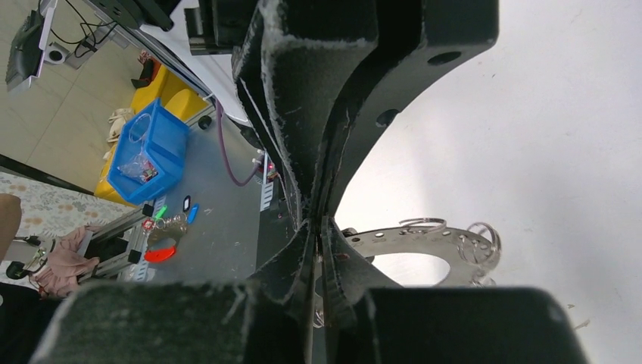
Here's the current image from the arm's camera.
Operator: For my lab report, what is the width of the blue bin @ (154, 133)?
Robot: 24.3 cm
